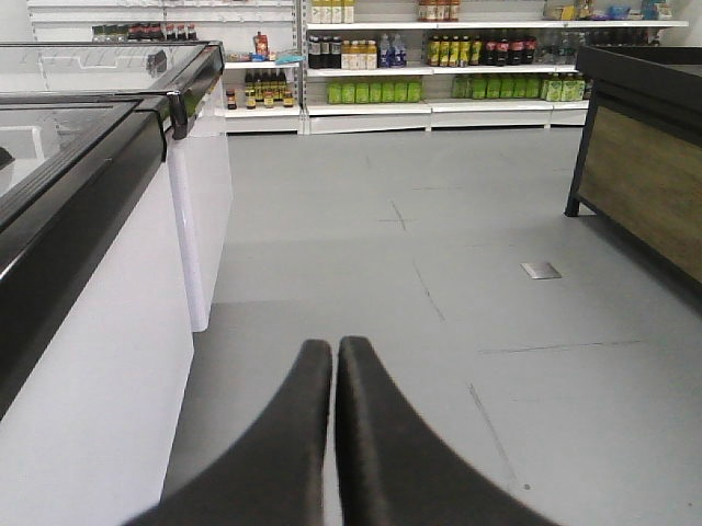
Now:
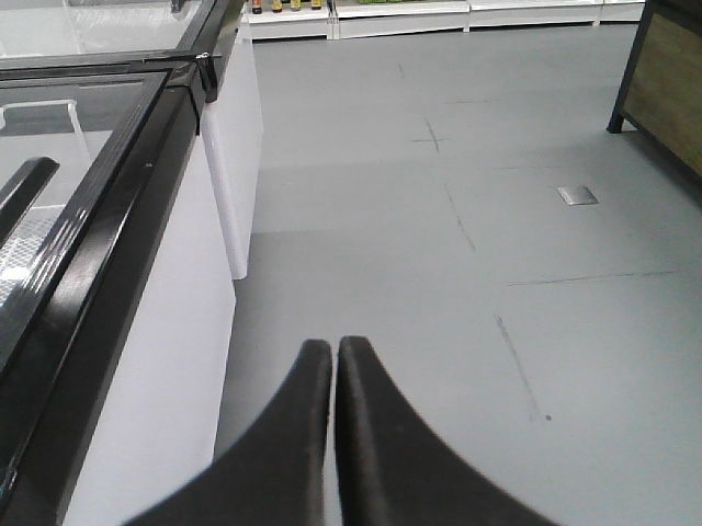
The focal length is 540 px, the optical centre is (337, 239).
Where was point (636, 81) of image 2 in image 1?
[588, 168]
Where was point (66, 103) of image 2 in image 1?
[30, 128]
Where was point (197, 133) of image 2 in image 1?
[163, 160]
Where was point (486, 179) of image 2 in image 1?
[452, 255]
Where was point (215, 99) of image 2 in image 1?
[183, 137]
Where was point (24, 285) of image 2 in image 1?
out of view
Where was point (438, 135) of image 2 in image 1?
[404, 216]
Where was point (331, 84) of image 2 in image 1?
[301, 171]
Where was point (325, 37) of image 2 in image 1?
[296, 132]
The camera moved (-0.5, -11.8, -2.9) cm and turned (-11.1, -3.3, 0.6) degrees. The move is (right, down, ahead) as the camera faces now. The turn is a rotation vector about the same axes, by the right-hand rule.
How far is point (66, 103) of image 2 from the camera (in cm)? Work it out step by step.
Same point in image 1: (30, 128)
Lens distortion: small
Corrected for the turn = (30, 128) rotated by (11.1, 3.3, -0.6) degrees = (51, 22)
Parallax in y = 22 - 103 = -81 px
Pixels from centre = 22 - 239 = -217 px
Depth = (focal length × move down - pixels from centre × move ahead) / parallax = (540 × (-11.8) - (-217) × (-2.9)) / (-81) = (-6372 - 629.3) / (-81) = -7001.3 / (-81) = 86.4 cm
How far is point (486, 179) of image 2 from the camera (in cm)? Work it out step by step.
Same point in image 1: (452, 255)
Lens distortion: small
Corrected for the turn = (452, 255) rotated by (11.1, 3.3, -0.6) degrees = (486, 148)
Parallax in y = 148 - 179 = -31 px
Pixels from centre = 148 - 239 = -91 px
Depth = (focal length × move down - pixels from centre × move ahead) / parallax = (540 × (-11.8) - (-91) × (-2.9)) / (-31) = (-6372 - 263.9) / (-31) = -6635.9 / (-31) = 214.1 cm
